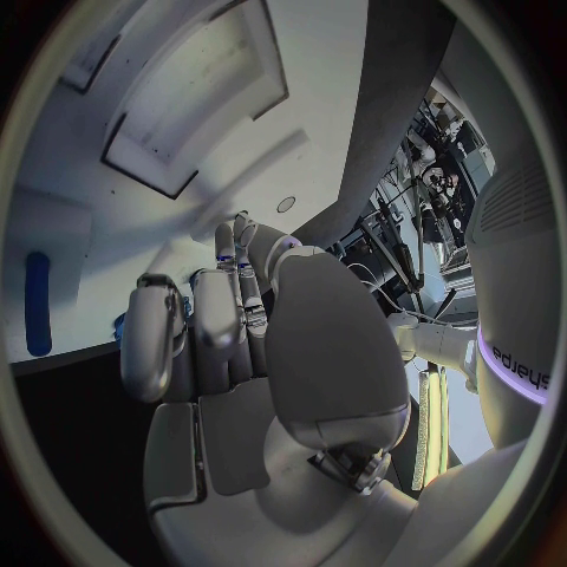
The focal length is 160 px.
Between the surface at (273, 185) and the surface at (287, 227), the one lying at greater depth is the surface at (287, 227).
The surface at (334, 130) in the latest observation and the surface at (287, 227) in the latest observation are 129 millimetres apart.
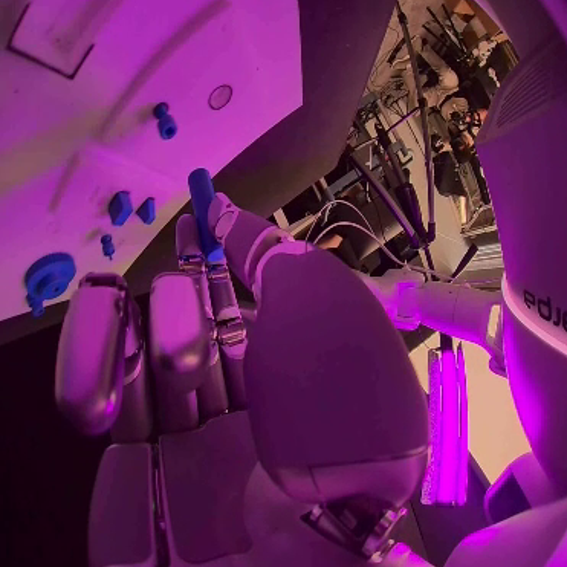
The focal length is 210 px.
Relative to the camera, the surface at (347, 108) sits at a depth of 312 millimetres.
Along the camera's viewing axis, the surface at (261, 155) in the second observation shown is 296 millimetres out.
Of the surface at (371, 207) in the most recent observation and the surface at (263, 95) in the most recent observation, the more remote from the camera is the surface at (371, 207) in the most recent observation.
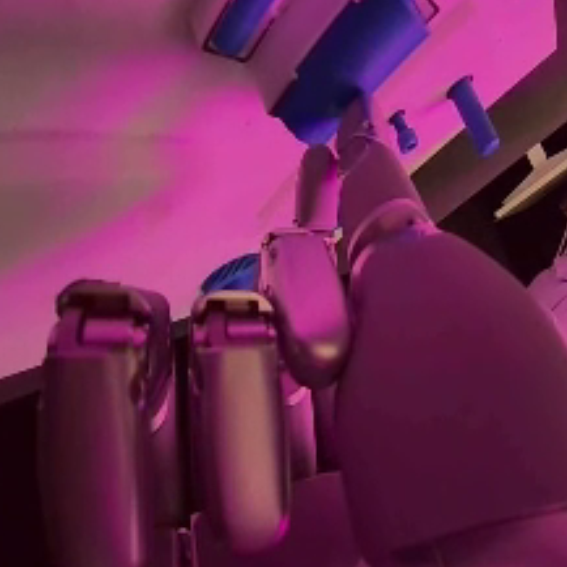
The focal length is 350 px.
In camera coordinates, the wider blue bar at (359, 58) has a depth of 104 millimetres.
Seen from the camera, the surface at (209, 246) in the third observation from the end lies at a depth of 150 millimetres.
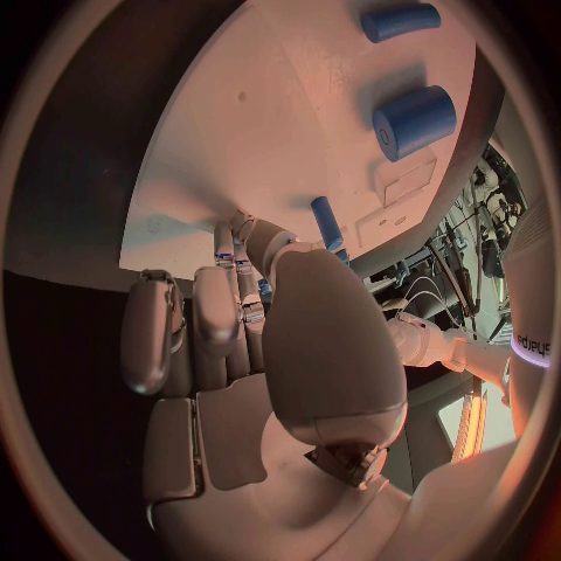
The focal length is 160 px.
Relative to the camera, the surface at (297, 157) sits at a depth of 105 millimetres.
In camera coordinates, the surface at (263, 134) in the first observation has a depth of 82 millimetres.
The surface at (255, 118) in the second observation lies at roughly 200 millimetres from the camera.
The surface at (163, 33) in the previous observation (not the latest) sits 99 millimetres from the camera.
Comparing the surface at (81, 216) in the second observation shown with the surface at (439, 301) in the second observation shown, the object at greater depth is the surface at (439, 301) in the second observation shown.
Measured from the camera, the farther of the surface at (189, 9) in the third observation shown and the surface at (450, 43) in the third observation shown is the surface at (450, 43) in the third observation shown.
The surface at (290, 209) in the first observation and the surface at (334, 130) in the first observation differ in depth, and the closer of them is the surface at (334, 130) in the first observation.
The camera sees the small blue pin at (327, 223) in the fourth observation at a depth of 123 millimetres.
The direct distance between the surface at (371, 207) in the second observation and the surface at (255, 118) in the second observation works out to 1441 millimetres.
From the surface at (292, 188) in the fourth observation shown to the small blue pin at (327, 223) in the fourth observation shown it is 41 millimetres.
